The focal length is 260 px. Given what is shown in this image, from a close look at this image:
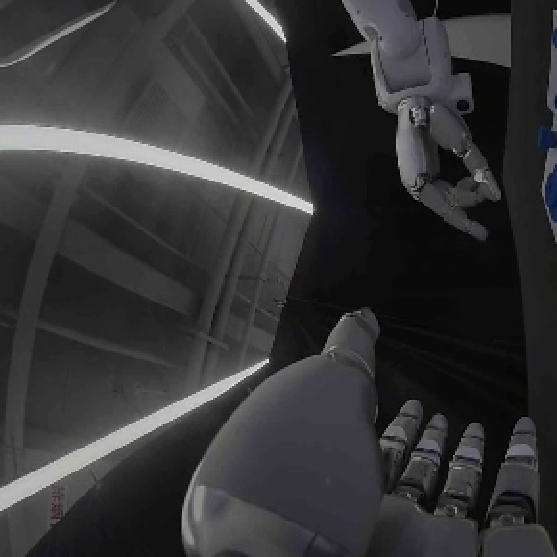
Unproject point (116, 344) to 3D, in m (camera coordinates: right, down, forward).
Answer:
(-1.346, 0.369, 1.964)

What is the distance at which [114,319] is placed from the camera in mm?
1959

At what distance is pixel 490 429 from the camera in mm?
550

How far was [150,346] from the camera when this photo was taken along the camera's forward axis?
85.96 inches

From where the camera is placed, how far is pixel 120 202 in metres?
1.935

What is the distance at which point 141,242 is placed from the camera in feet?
6.820

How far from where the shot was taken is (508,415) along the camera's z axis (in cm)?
54.5

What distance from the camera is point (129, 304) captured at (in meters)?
2.041

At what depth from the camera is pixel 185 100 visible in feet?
8.015

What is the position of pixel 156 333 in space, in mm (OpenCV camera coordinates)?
(-1081, 343, 2212)

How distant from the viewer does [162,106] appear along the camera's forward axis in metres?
2.287
